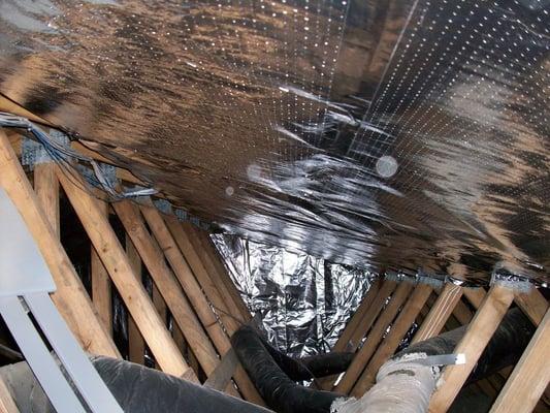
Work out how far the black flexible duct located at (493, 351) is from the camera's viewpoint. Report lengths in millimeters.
4794
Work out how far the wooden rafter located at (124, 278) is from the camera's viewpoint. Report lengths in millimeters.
3972
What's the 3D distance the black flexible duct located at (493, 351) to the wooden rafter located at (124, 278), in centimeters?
227
